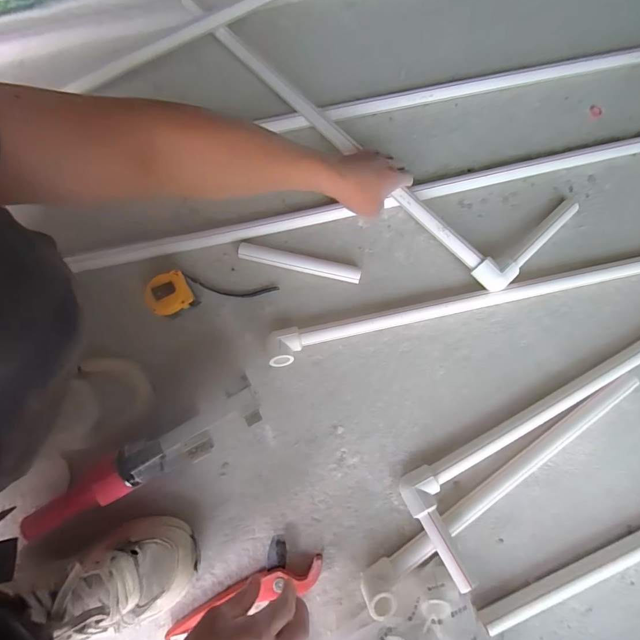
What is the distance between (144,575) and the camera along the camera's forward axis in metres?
0.436

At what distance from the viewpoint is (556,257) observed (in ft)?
1.844

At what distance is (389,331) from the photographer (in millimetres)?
542

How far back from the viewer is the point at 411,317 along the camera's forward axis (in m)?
0.525

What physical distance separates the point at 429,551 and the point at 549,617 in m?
0.188

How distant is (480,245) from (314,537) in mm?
500

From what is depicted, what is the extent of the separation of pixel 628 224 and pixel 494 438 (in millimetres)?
432

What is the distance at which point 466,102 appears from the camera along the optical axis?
0.631 m

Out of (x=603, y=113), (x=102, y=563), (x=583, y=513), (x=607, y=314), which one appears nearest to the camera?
(x=102, y=563)

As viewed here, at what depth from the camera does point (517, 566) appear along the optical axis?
18.90 inches

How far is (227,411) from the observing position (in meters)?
0.438

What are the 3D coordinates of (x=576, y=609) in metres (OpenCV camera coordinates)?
(0.341, 0.385, 0.473)

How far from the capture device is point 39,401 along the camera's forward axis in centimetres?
20.1

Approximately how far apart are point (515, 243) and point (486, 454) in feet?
1.067

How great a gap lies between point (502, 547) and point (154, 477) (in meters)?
0.493

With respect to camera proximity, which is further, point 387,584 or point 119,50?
point 119,50

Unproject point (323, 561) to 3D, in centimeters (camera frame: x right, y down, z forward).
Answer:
(0.5, 32.6, 48.2)

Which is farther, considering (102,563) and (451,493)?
(451,493)

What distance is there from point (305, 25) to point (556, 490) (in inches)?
36.24

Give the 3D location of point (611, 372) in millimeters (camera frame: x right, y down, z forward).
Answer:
(418, 75, 500)

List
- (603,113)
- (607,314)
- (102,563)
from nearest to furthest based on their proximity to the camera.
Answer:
1. (102,563)
2. (607,314)
3. (603,113)

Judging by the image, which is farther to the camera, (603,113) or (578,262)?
(603,113)

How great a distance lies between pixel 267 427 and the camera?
522mm
